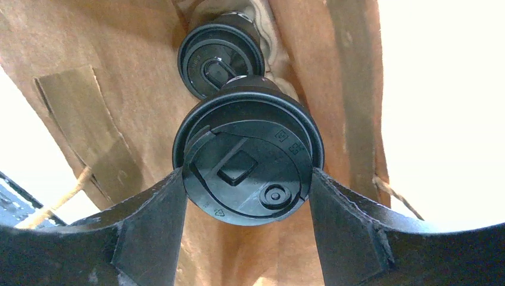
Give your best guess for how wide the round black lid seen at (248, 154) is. Approx. 7.9 cm.
